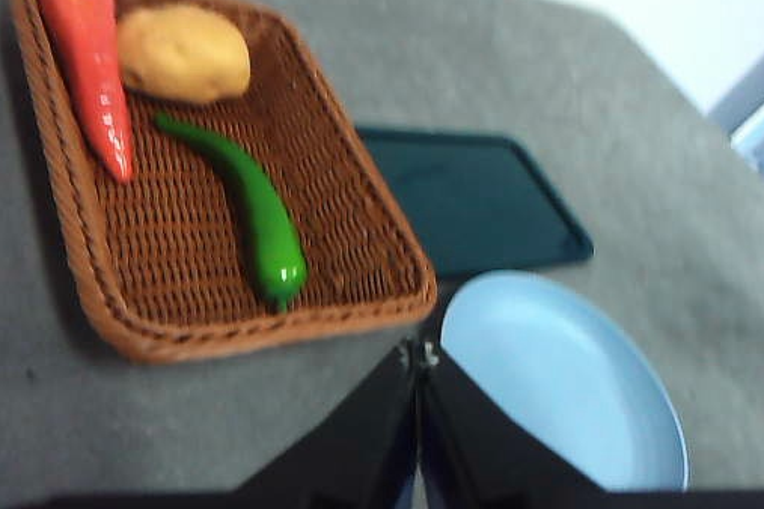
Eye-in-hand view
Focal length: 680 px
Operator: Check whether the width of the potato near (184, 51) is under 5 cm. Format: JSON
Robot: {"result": false}
